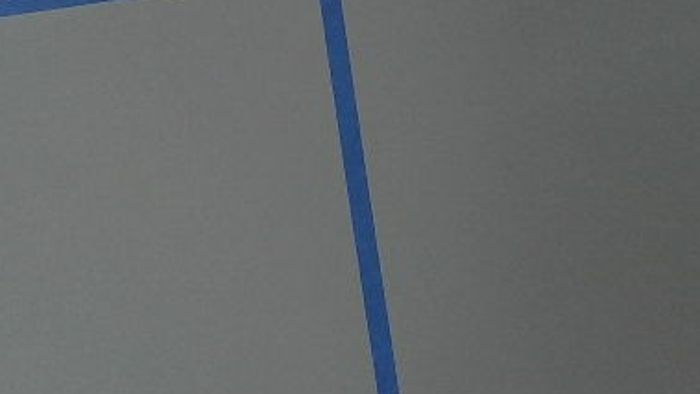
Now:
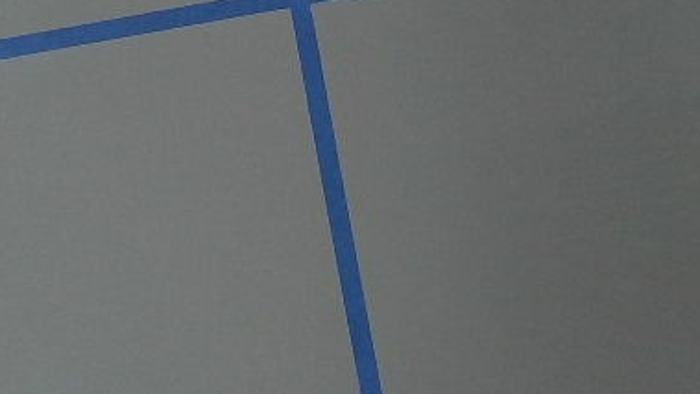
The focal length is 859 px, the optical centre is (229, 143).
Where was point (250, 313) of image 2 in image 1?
[264, 283]
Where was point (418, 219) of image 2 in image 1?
[439, 193]
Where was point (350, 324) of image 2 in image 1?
[365, 298]
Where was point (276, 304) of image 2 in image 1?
[290, 275]
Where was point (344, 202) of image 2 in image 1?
[364, 173]
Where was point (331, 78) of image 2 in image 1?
[355, 46]
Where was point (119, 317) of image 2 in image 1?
[129, 283]
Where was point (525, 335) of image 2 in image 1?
[544, 314]
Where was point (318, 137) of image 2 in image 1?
[340, 106]
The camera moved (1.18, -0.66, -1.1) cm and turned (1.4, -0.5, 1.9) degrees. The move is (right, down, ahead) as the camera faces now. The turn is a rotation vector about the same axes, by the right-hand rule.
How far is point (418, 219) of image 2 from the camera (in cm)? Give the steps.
Match in image 1: (439, 193)
Lens distortion: small
With the camera's turn undone = (439, 193) rotated by (-1.4, 0.5, -1.9) degrees = (449, 207)
Shift in x = 449 − 418 = 31 px
Pixels from centre = 449 − 229 = 220 px
Depth = (focal length × move right − pixels from centre × move ahead) ÷ shift = (859 × 1.18 − 220 × (-1.1)) ÷ 31 = (1013.62 − (-242)) ÷ 31 = 1255.62 ÷ 31 = 40.5 cm
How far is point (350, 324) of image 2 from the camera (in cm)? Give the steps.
Match in image 1: (365, 298)
Lens distortion: small
With the camera's turn undone = (365, 298) rotated by (-1.4, 0.5, -1.9) degrees = (379, 315)
Shift in x = 379 − 350 = 29 px
Pixels from centre = 379 − 229 = 150 px
Depth = (focal length × move right − pixels from centre × move ahead) ÷ shift = (859 × 1.18 − 150 × (-1.1)) ÷ 29 = (1013.62 − (-165)) ÷ 29 = 1178.62 ÷ 29 = 40.6 cm
